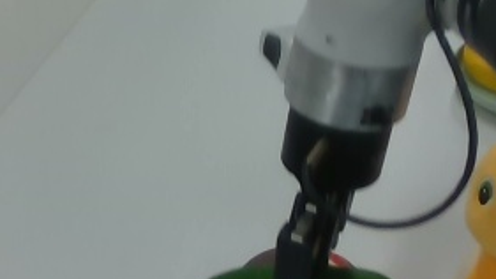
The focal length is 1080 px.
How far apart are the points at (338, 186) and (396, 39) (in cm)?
11.7
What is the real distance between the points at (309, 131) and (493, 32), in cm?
14.5
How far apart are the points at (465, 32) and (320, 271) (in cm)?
24.7
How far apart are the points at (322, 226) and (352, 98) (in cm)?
11.1
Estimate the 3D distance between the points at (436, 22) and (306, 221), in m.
0.17
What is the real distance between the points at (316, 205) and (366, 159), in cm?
4.9
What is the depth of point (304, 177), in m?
0.77
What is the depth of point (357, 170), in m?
0.76
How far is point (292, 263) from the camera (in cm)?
77.2
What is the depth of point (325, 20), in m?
0.71
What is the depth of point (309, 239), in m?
0.76
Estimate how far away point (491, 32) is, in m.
0.66
